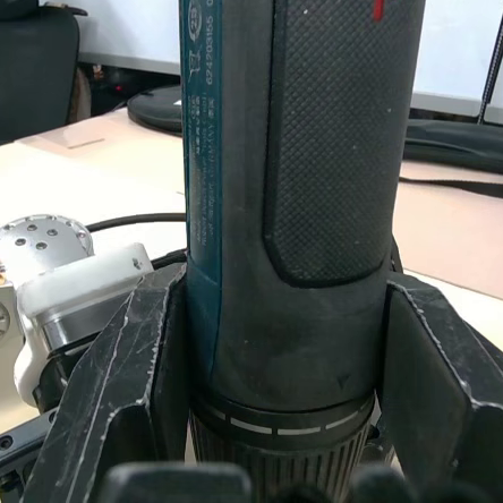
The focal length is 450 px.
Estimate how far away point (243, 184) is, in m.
0.07
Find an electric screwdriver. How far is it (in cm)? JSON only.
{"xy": [301, 47], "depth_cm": 5.9}
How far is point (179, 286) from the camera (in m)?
0.08
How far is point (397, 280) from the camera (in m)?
0.08
